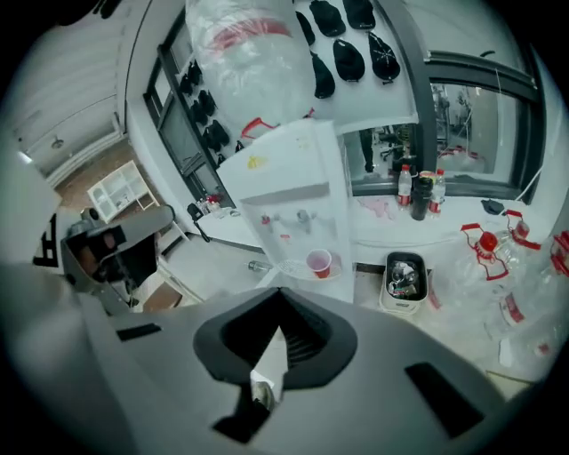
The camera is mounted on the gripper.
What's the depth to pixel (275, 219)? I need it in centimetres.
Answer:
approx. 39.3 centimetres
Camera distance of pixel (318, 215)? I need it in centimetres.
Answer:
approx. 32.1 centimetres
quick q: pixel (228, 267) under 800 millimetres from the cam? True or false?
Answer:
false
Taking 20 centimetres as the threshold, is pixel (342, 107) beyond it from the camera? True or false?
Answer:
true
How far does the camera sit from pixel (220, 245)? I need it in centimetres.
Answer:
approx. 172.1 centimetres
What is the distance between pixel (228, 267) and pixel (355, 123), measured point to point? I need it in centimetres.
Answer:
approx. 159.5 centimetres
